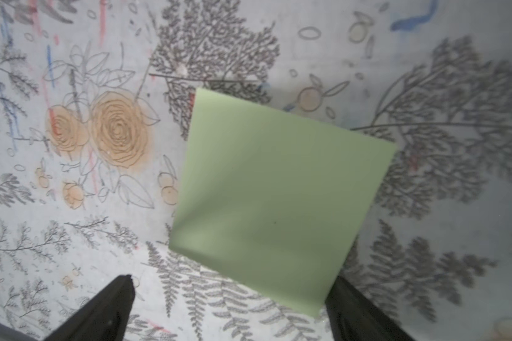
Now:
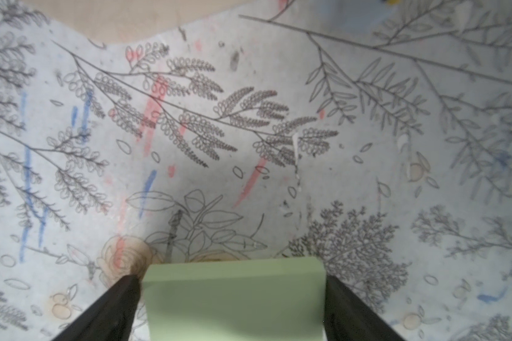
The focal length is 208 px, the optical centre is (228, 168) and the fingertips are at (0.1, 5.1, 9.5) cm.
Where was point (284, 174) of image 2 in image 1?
out of view
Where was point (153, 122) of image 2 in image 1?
[35, 7]
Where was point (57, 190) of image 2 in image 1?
[13, 89]
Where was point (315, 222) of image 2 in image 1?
[162, 26]
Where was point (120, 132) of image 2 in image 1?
[24, 27]
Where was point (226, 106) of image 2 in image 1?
out of view
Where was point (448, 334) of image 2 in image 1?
[370, 100]
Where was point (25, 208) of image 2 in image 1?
[5, 110]
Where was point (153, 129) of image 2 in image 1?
[36, 13]
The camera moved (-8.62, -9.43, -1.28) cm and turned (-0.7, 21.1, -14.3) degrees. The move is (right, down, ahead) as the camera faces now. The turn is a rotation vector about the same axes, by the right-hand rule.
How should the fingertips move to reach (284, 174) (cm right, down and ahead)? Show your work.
Same point in image 1: out of view, so can't triangulate
Estimated depth: about 8.9 cm
Right of the camera = (x - centre x) * depth / focal length = (284 - 228) * 8.9 / 208 = 2.4 cm
Down from the camera = (y - centre y) * depth / focal length = (174 - 168) * 8.9 / 208 = 0.3 cm
From the fingertips = (right, down, depth) - fingertips = (2.4, 0.3, 8.9) - (0.1, 5.1, 9.5) = (2.3, -4.8, -0.6) cm
Would closing now pinch that exact spot? no
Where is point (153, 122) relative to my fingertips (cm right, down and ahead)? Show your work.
Same point in image 1: (35, 7)
Lens distortion: small
Without the rotation = (35, 7) rotated by (0.7, -21.1, 14.3) degrees = (-105, -173)
Parallax in y = -173 - 122 = -295 px
Pixels from centre = -173 - 168 = -341 px
Depth = (focal length * move down - pixels from centre * move ahead) / parallax = (208 * (-9.43) - (-341) * (-1.28)) / (-295) = (-1961.44 - 436.48) / (-295) = -2397.92 / (-295) = 8.1 cm
Right of the camera = (x - centre x) * depth / focal length = (153 - 228) * 8.1 / 208 = -2.9 cm
Down from the camera = (y - centre y) * depth / focal length = (122 - 168) * 8.1 / 208 = -1.8 cm
From the fingertips = (right, down, depth) - fingertips = (-2.9, -1.8, 8.1) - (0.1, 5.1, 9.5) = (-3.0, -6.9, -1.4) cm
Would closing now pinch that exact spot? no
